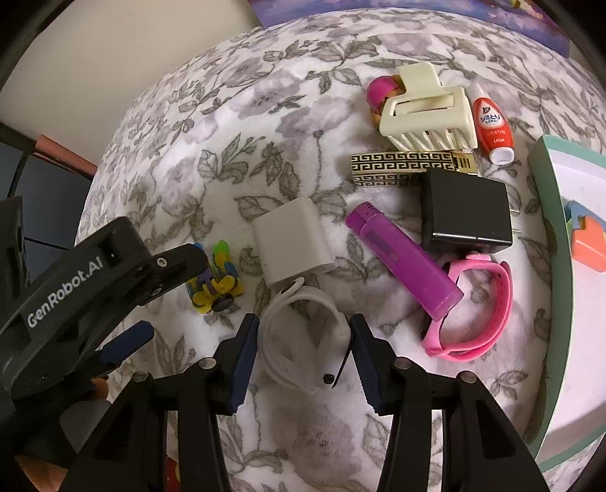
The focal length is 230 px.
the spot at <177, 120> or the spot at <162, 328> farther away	spot at <177, 120>
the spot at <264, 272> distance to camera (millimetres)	133
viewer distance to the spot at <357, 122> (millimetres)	155
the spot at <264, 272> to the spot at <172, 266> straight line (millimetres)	54
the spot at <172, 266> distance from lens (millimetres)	93
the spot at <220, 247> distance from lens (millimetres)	157
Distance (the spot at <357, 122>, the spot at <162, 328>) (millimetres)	251
